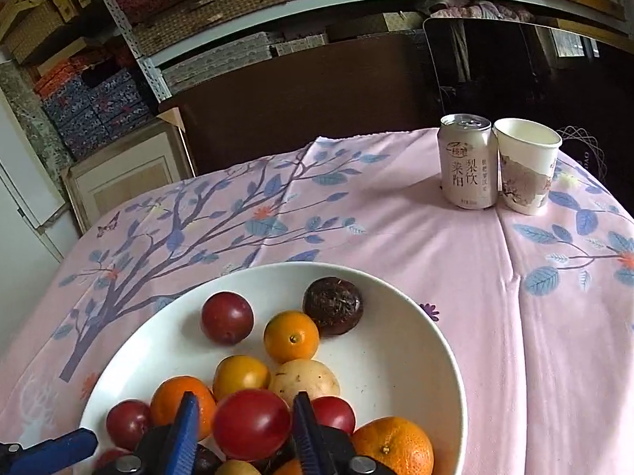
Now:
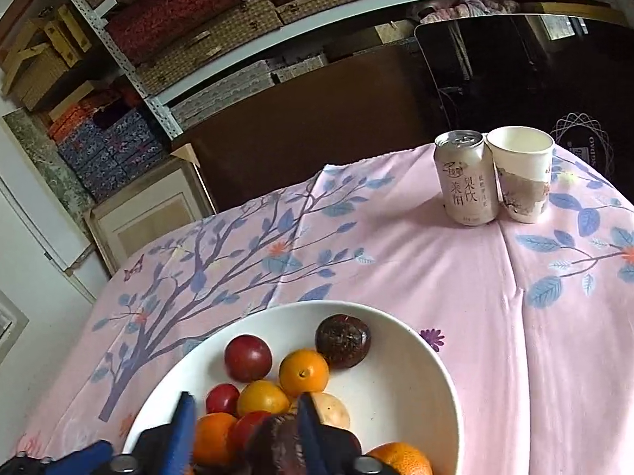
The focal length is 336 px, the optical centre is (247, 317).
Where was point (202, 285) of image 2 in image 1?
[179, 243]
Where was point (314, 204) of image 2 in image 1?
[304, 172]
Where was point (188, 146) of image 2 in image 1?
[176, 110]
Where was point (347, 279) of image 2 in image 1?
[336, 247]
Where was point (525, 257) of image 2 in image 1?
[522, 245]
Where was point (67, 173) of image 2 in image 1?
[49, 130]
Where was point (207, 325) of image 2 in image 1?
[182, 284]
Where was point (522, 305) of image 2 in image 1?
[519, 291]
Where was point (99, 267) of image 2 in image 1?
[71, 227]
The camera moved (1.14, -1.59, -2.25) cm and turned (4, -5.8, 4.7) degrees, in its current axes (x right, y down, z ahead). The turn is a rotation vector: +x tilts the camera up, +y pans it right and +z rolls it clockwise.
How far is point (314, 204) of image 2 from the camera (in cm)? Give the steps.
In image 1: (304, 172)
Lens distortion: too large to triangulate
Depth ≈ 46.1 cm
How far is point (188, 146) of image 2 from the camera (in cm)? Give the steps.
In image 1: (176, 110)
Lens distortion: too large to triangulate
Depth ≈ 108.9 cm
